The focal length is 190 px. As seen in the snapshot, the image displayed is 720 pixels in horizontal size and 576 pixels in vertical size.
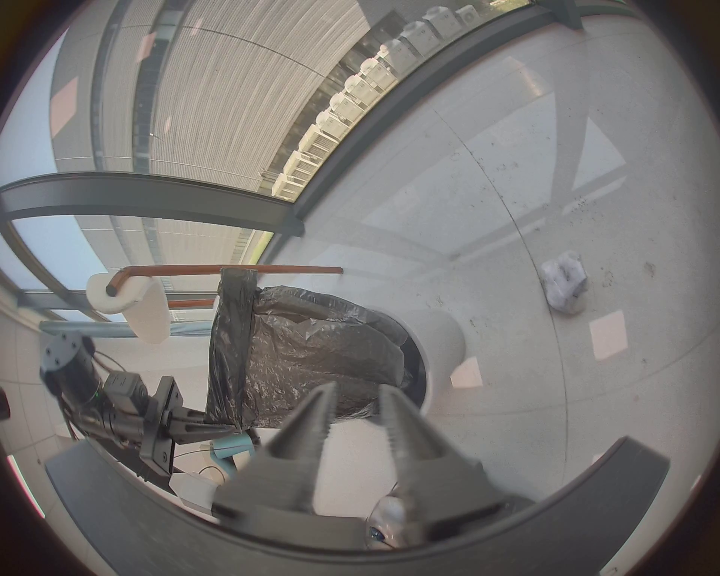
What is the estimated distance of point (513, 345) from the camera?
1.107 feet

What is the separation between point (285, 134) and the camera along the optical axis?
23.87 inches

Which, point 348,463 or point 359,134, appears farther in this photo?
point 348,463

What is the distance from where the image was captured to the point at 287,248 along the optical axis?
1.128 meters

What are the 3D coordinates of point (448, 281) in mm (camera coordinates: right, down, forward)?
(222, -17, 453)

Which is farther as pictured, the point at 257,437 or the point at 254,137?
the point at 257,437

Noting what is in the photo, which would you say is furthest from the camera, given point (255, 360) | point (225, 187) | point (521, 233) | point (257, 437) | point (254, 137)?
point (257, 437)

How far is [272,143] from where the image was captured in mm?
629

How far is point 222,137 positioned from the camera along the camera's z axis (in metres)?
0.523

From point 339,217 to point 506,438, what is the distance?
89.1cm

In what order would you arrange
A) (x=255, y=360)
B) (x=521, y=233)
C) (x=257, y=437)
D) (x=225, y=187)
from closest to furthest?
(x=255, y=360) → (x=521, y=233) → (x=225, y=187) → (x=257, y=437)

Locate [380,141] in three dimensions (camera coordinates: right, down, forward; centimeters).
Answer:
(7.8, -53.5, 60.0)

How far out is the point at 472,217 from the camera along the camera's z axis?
0.403m

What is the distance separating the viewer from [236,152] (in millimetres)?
609

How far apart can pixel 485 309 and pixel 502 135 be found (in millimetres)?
424

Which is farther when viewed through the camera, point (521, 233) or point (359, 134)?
point (359, 134)

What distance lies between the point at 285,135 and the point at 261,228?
0.437 meters

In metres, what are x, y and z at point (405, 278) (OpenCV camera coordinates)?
(0.133, -0.030, 0.543)

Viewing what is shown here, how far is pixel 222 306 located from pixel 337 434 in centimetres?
91.5

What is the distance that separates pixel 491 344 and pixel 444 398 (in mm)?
195

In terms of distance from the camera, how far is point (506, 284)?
35.4 cm

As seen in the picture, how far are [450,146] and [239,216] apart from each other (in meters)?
0.853

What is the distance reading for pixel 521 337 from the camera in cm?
32.8
